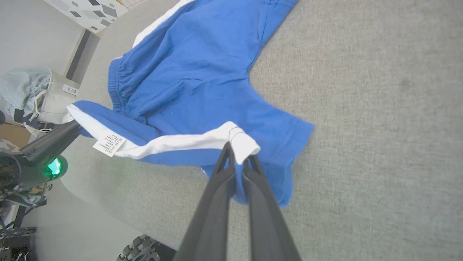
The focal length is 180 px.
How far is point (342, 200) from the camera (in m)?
0.14
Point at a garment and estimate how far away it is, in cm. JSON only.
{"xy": [185, 98], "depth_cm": 22.4}
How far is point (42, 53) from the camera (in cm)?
141.9
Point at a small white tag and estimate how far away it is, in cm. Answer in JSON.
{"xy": [108, 144], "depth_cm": 19.5}
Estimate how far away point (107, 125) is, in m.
0.21
